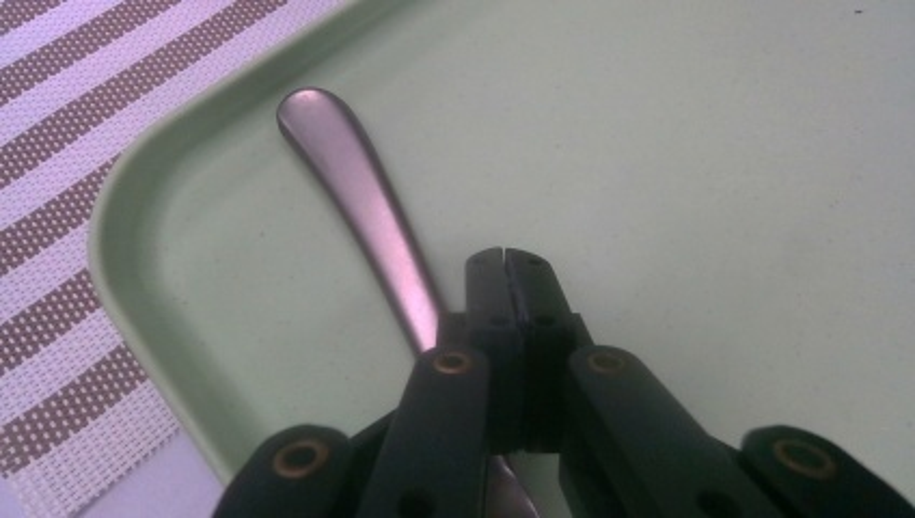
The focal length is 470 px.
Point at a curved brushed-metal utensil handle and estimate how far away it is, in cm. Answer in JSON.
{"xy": [318, 124], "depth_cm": 12.4}
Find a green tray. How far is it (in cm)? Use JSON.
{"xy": [639, 139], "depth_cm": 12.9}
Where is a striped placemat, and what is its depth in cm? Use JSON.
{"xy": [106, 59], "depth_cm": 13.5}
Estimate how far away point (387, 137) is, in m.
0.13
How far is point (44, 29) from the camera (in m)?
0.14
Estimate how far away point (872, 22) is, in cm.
14.3
